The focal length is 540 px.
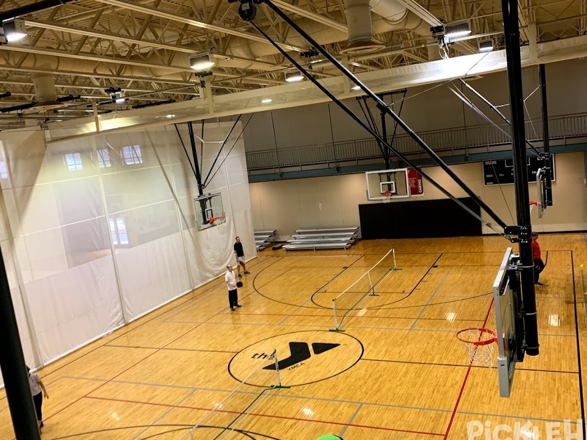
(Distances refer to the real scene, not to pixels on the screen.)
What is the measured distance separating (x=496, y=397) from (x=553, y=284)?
7.68 m

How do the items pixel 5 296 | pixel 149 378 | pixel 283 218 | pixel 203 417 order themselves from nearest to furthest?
pixel 5 296 < pixel 203 417 < pixel 149 378 < pixel 283 218

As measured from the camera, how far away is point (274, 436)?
31.6 feet

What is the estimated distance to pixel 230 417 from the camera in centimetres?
1057

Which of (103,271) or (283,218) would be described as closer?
(103,271)

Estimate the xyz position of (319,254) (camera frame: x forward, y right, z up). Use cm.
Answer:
(2587, 126, -165)

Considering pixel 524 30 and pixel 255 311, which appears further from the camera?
pixel 255 311

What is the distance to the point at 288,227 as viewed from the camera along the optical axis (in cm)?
3016

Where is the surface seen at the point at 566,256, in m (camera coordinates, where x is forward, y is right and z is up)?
(19.50, 10.07, -1.34)

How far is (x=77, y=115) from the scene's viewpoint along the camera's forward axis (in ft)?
85.8

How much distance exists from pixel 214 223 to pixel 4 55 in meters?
10.4

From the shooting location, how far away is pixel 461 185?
6290 mm

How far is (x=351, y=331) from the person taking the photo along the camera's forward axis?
14465 millimetres

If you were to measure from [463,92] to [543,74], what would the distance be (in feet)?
32.1

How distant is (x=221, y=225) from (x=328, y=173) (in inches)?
254

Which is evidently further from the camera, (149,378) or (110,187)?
(110,187)

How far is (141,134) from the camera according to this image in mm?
19647

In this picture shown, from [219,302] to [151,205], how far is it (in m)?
4.32

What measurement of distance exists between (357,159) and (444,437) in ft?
61.7

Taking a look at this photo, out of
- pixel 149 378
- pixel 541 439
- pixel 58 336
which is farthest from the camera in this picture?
pixel 58 336

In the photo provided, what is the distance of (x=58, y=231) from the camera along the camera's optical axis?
53.1ft

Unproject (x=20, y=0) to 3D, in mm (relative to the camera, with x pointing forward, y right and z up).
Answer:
(12690, -6183, 4996)

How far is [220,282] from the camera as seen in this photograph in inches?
884
